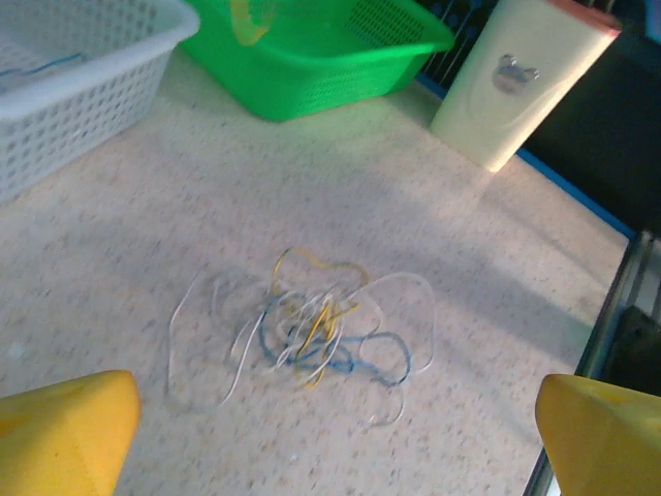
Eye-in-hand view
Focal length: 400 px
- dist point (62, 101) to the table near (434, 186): 38 cm
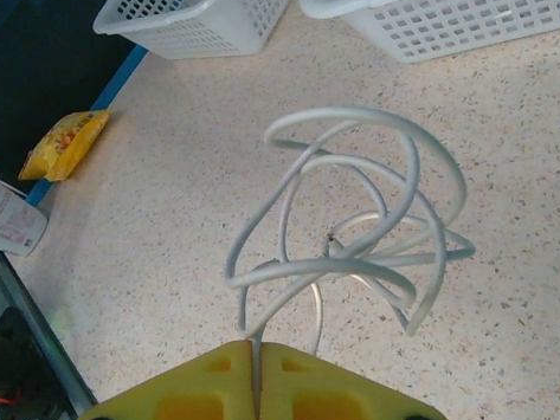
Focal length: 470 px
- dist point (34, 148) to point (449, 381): 62 cm
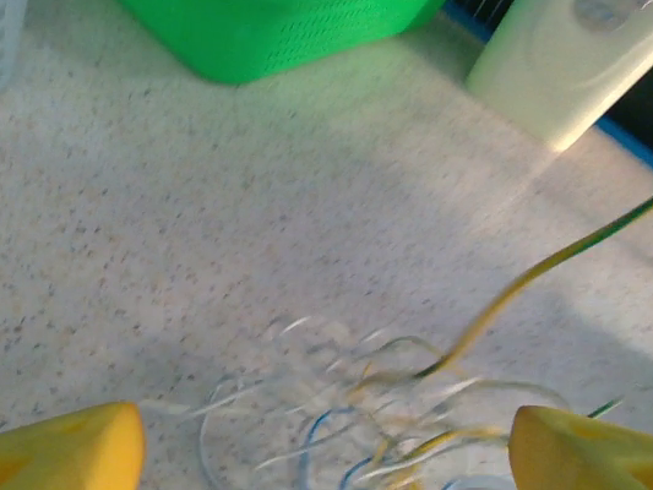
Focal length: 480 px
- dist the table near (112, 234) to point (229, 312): 7 cm
